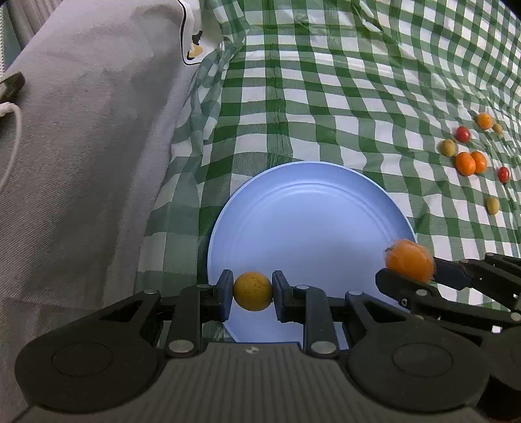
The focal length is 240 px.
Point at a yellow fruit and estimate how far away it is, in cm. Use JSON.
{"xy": [253, 291], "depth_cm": 12.6}
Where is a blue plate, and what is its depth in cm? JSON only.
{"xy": [309, 211], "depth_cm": 22.7}
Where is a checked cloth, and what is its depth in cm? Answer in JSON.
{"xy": [326, 98], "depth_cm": 30.6}
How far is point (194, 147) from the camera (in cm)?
24.2
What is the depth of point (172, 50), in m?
0.269
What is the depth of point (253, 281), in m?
0.129
